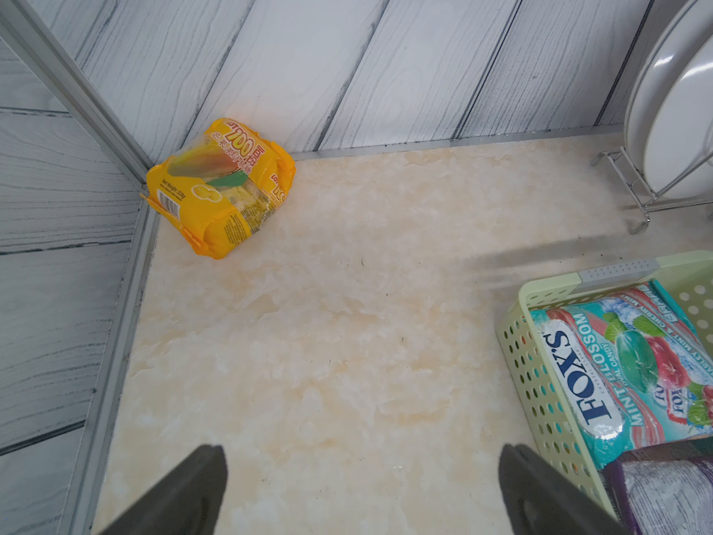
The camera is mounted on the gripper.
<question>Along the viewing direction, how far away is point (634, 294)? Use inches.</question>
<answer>11.8 inches.</answer>
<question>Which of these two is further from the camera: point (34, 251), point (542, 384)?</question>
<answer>Point (34, 251).</answer>
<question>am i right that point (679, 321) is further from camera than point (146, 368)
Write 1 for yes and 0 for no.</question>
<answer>0</answer>
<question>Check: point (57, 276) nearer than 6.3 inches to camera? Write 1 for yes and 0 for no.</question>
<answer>0</answer>
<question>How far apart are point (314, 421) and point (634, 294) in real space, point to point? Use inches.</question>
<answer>13.6 inches.</answer>
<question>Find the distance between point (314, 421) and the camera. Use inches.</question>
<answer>12.0 inches.</answer>
